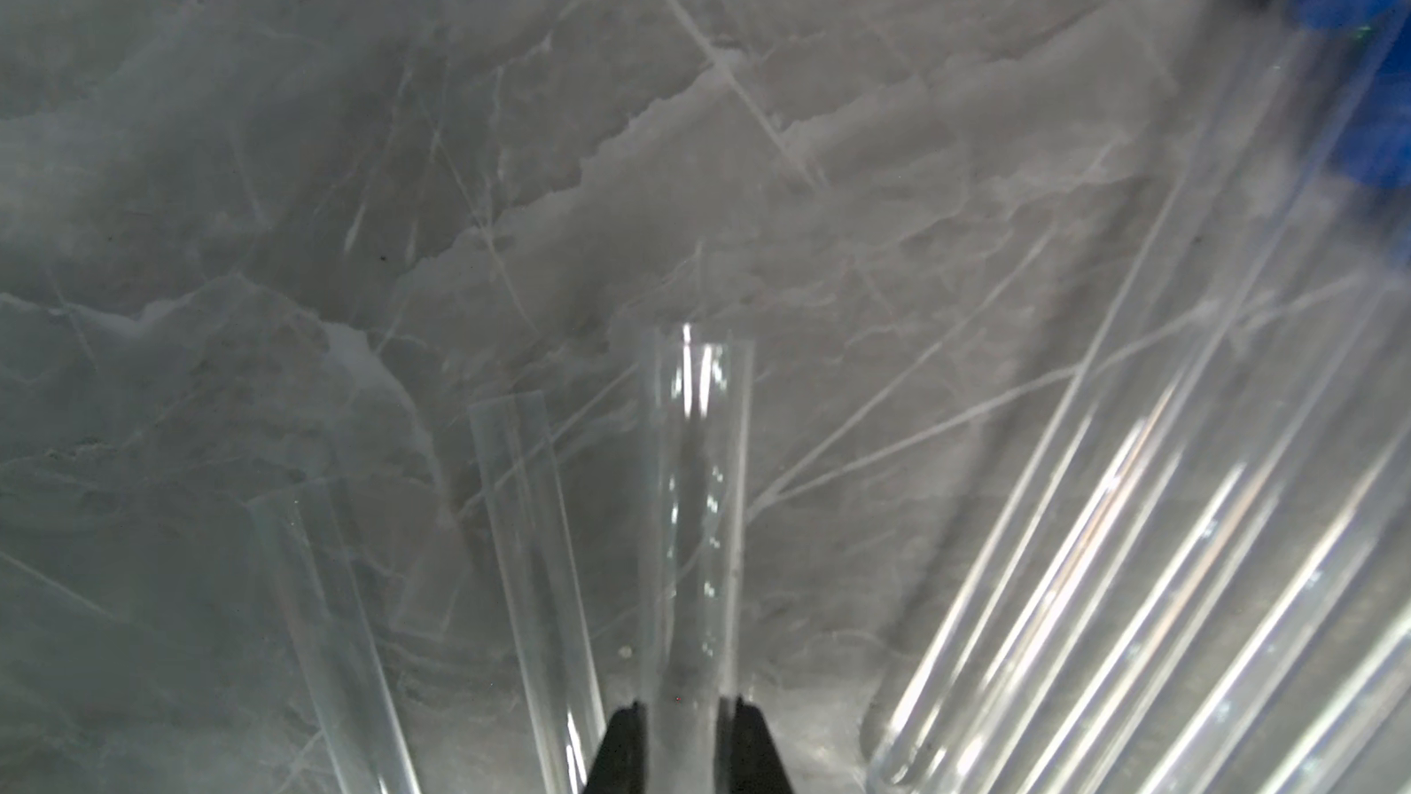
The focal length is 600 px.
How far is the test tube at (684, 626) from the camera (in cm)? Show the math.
Actual size ~ 2.0 cm
Edges: (641, 626), (736, 627)
Size in the image = sqrt((736 - 641)**2 + (627 - 626)**2) = 95 px
Distance from the camera = focal length * actual size / size in the image = 600 * 2.0 / 95 = 12.6 cm
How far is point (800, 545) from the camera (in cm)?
11.6
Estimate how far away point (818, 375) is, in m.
0.112
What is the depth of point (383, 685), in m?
0.142
